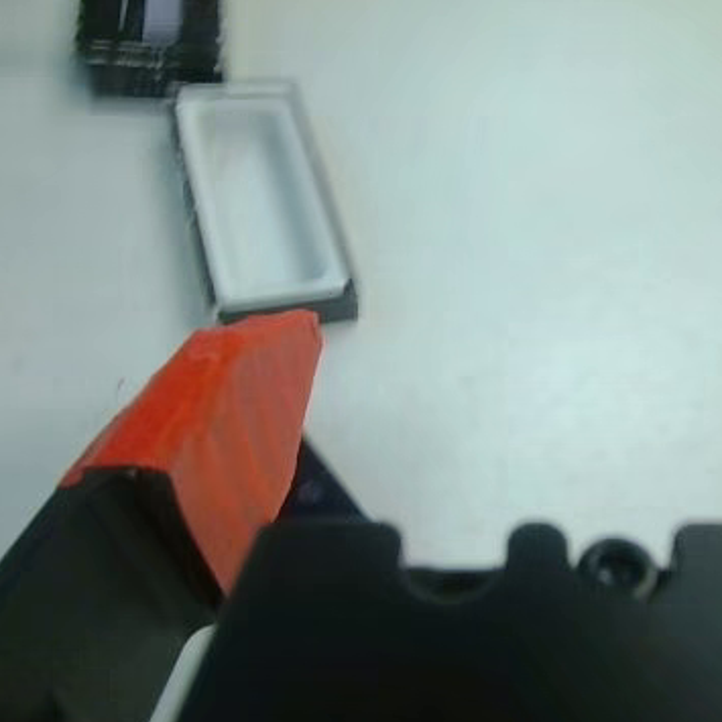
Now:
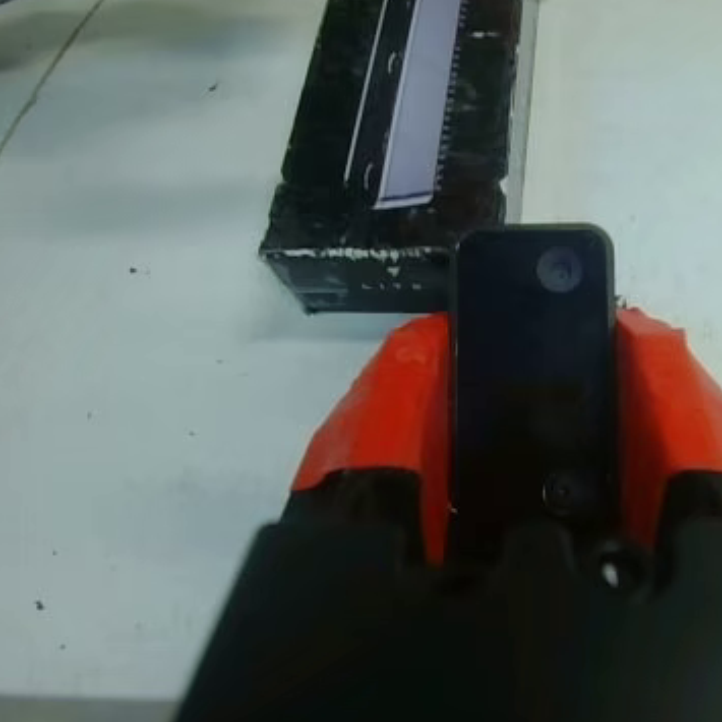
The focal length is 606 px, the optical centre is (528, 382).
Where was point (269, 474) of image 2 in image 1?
[119, 137]
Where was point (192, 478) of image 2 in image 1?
[61, 137]
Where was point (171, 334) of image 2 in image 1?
[22, 58]
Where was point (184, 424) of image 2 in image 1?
[46, 108]
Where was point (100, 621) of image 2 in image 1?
[12, 209]
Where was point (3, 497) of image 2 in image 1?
out of view
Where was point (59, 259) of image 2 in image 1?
out of view
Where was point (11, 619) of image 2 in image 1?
out of view
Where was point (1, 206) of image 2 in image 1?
out of view
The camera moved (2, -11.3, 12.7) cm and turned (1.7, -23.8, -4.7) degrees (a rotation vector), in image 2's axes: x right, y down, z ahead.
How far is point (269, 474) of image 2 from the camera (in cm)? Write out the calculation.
Same point in image 1: (119, 137)
Lens distortion: small
Without the rotation = (119, 137) rotated by (-1.7, 23.8, 4.7) degrees = (437, 175)
Parallax in y = 175 - 474 = -299 px
Pixels from centre = 175 - 382 = -207 px
Depth = (focal length * move down - pixels from centre * move ahead) / parallax = (606 * (-11.3) - (-207) * 12.7) / (-299) = (-6847.8 - (-2628.9)) / (-299) = -4218.9 / (-299) = 14.1 cm
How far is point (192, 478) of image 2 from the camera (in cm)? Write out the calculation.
Same point in image 1: (61, 137)
Lens distortion: small
Without the rotation = (61, 137) rotated by (-1.7, 23.8, 4.7) degrees = (397, 178)
Parallax in y = 178 - 478 = -300 px
Pixels from centre = 178 - 382 = -204 px
Depth = (focal length * move down - pixels from centre * move ahead) / parallax = (606 * (-11.3) - (-204) * 12.7) / (-300) = (-6847.8 - (-2590.8)) / (-300) = -4257 / (-300) = 14.2 cm
